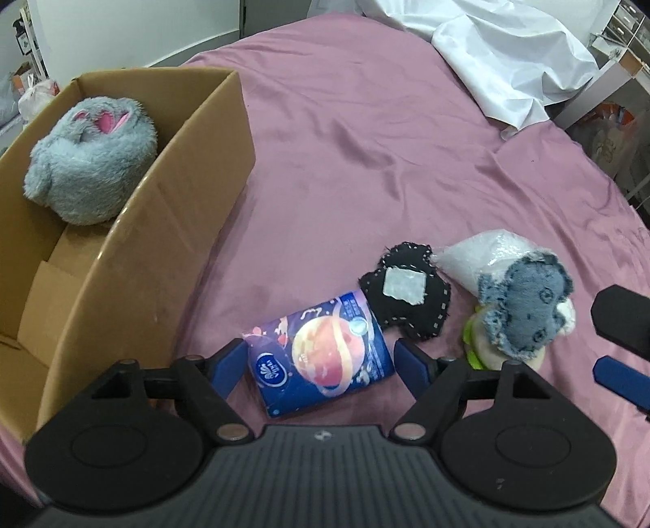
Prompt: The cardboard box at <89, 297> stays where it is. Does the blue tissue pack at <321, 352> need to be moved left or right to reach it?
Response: left

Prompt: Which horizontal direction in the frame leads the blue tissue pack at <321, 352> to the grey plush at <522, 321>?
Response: right

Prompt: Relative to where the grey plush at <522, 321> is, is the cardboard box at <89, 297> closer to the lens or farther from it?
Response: closer

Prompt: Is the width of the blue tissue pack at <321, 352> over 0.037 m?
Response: yep

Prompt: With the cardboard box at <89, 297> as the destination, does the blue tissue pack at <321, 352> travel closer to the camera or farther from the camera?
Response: closer

